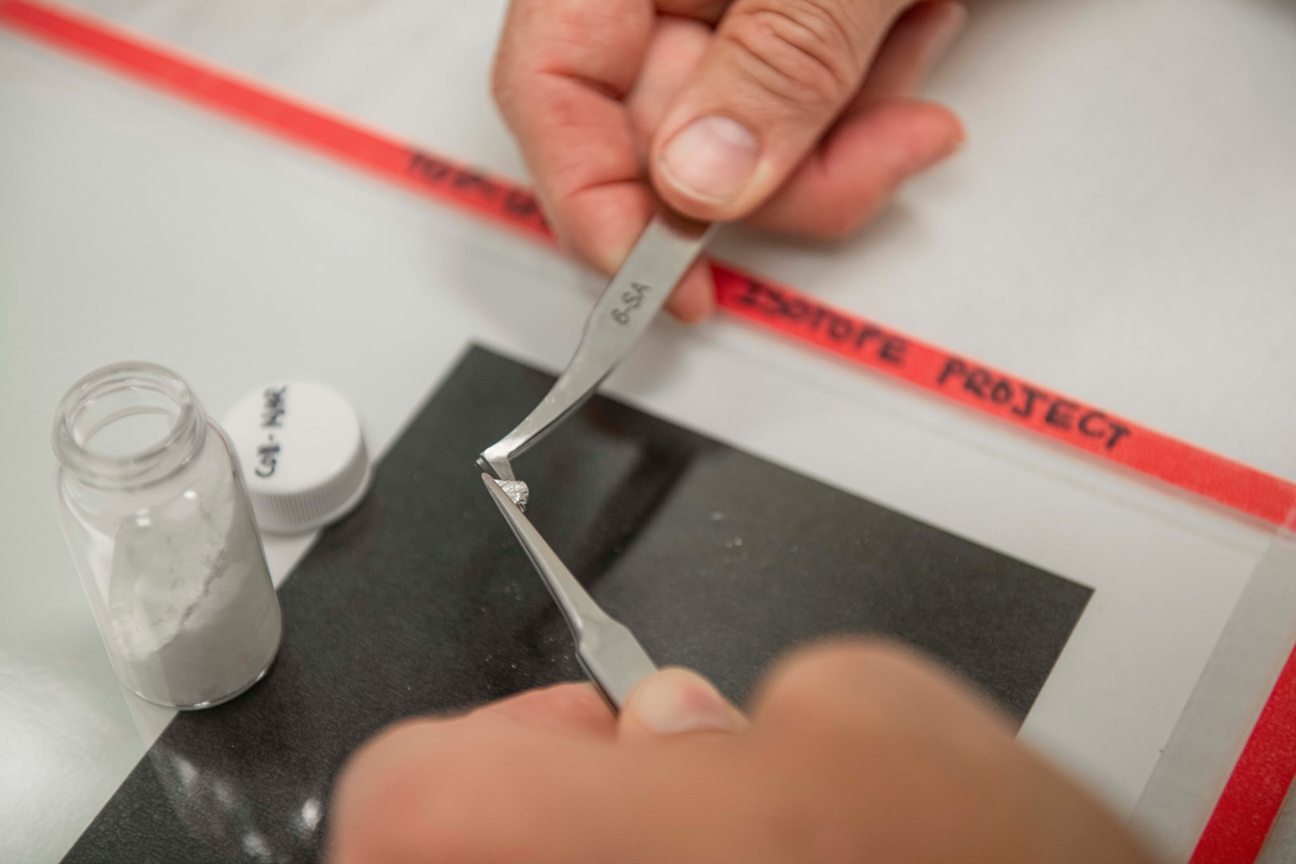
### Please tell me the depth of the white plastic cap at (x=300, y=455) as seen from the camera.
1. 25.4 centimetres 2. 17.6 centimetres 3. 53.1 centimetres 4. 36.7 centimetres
1.

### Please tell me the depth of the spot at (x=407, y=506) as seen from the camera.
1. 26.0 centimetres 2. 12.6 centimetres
1.

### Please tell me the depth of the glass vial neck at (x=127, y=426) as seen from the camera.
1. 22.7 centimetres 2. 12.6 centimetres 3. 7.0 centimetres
1.

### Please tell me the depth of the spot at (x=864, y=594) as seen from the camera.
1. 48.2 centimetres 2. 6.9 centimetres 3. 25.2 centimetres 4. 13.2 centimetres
3.

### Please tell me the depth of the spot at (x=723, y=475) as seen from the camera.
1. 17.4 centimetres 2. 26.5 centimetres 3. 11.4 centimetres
2.

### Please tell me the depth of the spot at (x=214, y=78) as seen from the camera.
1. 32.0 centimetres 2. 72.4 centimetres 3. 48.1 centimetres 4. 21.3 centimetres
1.

